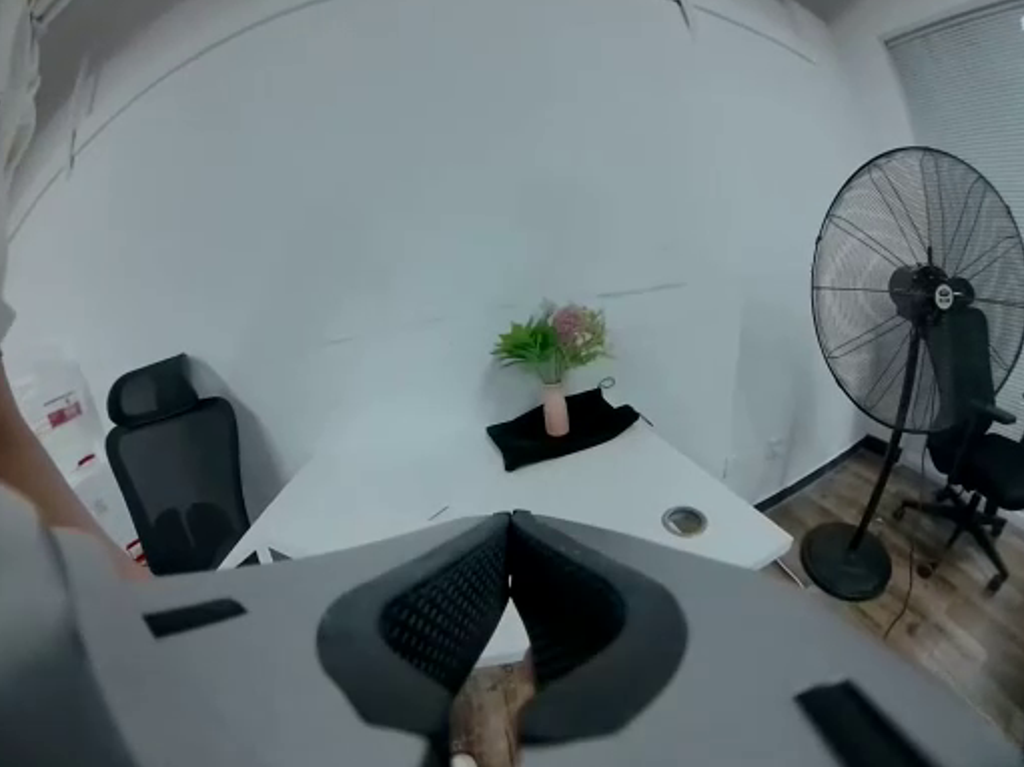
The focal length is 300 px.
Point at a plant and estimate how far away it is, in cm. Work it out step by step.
Pixel: (564, 339)
Endpoints: (511, 365), (602, 314)
Size in the image = sqrt((602 - 511)^2 + (365 - 314)^2) = 104 px
Physical size ≈ 23.5 cm
Depth = focal length * physical size / size in the image = 300 * 23.5 / 104 = 67.8 cm
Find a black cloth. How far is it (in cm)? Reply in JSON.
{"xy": [520, 439], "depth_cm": 68.1}
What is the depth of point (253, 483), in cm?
74.2
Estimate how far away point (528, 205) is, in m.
0.703
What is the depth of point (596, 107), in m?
0.666
